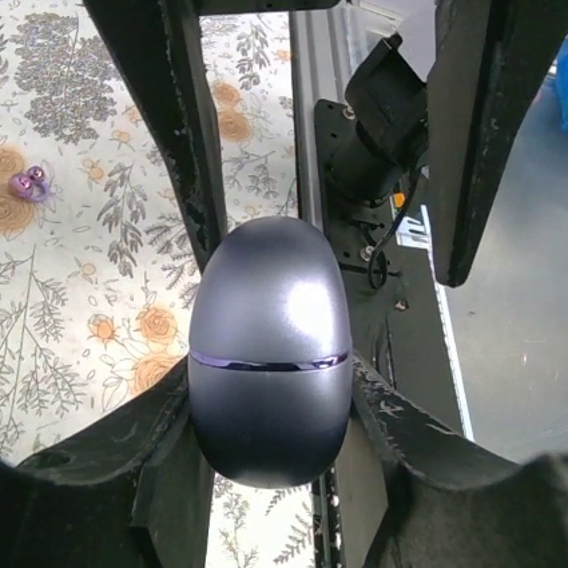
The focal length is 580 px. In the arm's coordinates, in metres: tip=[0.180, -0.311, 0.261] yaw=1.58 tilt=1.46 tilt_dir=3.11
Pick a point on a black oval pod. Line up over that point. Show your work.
Black oval pod: pixel (270, 330)
Where the gripper would land: (138, 526)
Offset right in the picture ≈ -0.020 m (as if seen from straight overhead; perspective puts the point's pixel right of the landing spot)
Offset up in the picture ≈ -0.025 m (as if seen from straight overhead; perspective puts the point's pixel above the landing spot)
Picture right, in the arm's axes = (cos(yaw), sin(yaw)) = (cos(1.58), sin(1.58)) = (-0.009, 1.000)
Picture up, in the arm's axes = (-sin(yaw), cos(yaw)) = (-1.000, -0.009)
Move = offset right × picture right + offset up × picture up = -0.020 × (-0.009, 1.000) + (-0.025) × (-1.000, -0.009) = (0.025, -0.020) m
Goal = tip + move = (0.180, -0.311) + (0.025, -0.020) = (0.205, -0.331) m
Length of the move = √(0.025² + (-0.020)²) = 0.032 m
Lined up already (within 0.02 m)? 0.032 ≥ 0.02, so no
